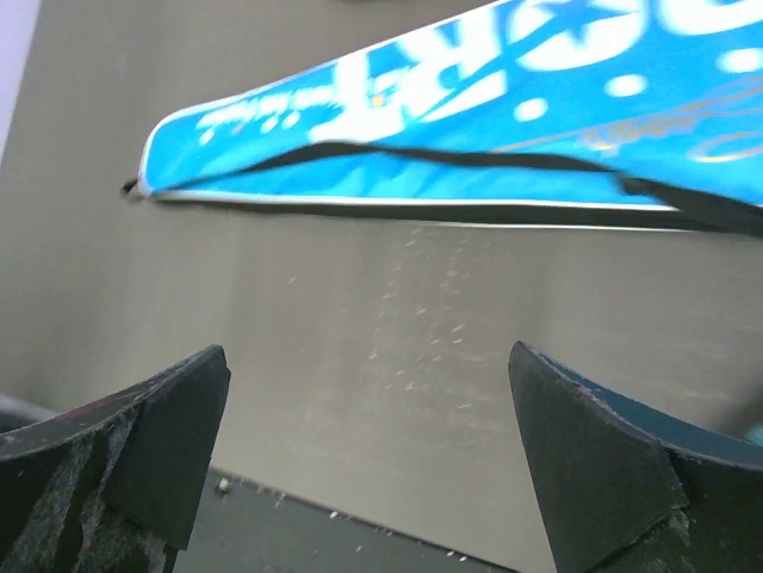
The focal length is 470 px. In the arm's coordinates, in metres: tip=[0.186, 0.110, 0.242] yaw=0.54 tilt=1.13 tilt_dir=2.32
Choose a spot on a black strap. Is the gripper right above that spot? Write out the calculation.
Black strap: pixel (721, 214)
Going straight down, the gripper lands at: (492, 375)
Error right in the picture ~ 0.149 m
Error up in the picture ~ 0.093 m
Picture right, in the arm's axes = (cos(yaw), sin(yaw)) = (cos(0.54), sin(0.54)) = (0.858, 0.514)
Picture up, in the arm's axes = (-sin(yaw), cos(yaw)) = (-0.514, 0.858)
Move = error right * picture right + error up * picture up = 0.149 * (0.858, 0.514) + 0.093 * (-0.514, 0.858) = (0.080, 0.156) m
Target = tip + move = (0.186, 0.110) + (0.080, 0.156) = (0.266, 0.266) m
Length of the move = sqrt(0.080**2 + 0.156**2) = 0.175 m
Lined up (within 0.02 m)? 0.175 >= 0.02, so no
